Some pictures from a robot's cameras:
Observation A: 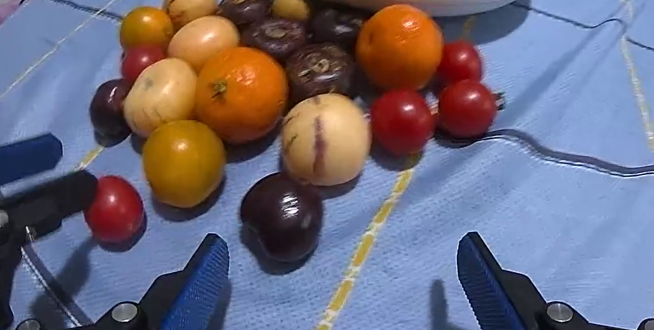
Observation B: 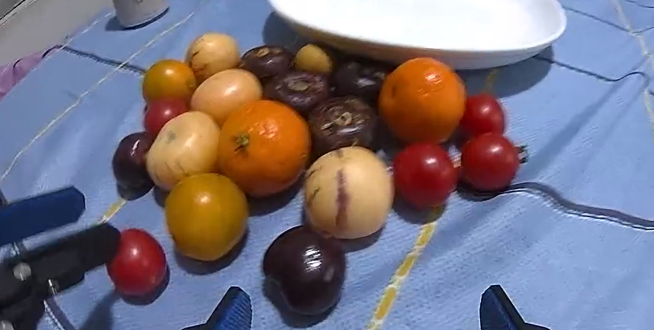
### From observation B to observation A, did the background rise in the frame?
Yes

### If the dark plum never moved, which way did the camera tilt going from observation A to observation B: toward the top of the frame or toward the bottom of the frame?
Toward the top of the frame

